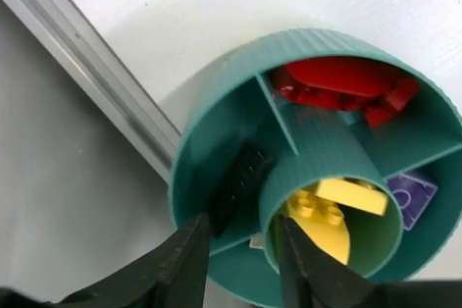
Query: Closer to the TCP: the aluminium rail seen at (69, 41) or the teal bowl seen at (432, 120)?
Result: The teal bowl
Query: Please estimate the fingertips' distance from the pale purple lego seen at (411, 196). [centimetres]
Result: About 11.2 centimeters
